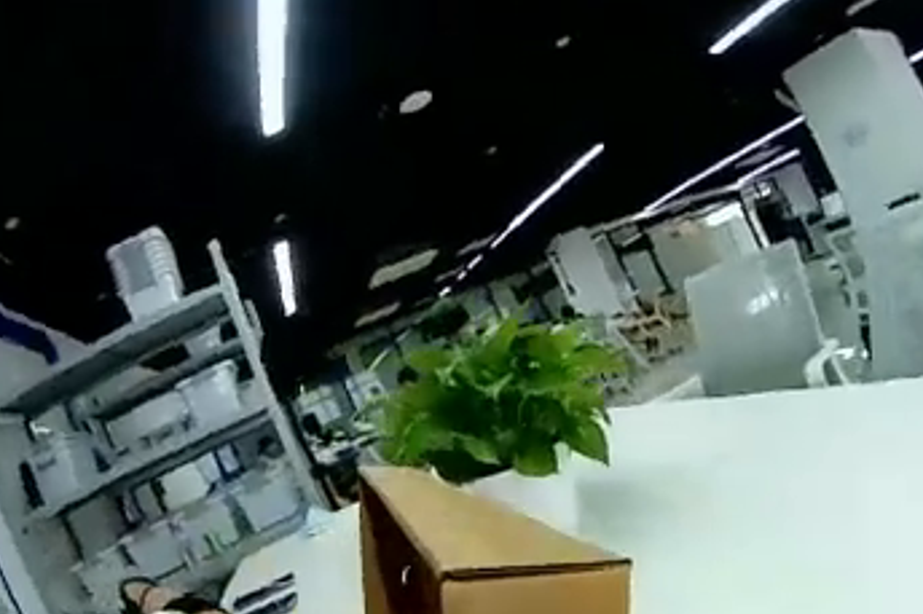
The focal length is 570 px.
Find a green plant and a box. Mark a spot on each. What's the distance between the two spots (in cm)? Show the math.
Green plant: pixel (513, 392), depth ≈ 72.5 cm
Box: pixel (524, 604), depth ≈ 10.3 cm
Gap in the image plane ≈ 3.7 cm
Depth gap = 72.5 - 10.3 = 62.2 cm
Straight-line distance = sqrt(gap in the image plane^2 + depth gap^2) = sqrt(3.7^2 + 62.2^2) = 62.3 cm
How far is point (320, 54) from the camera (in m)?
2.338
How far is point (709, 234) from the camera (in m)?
5.079
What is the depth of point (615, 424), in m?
1.381
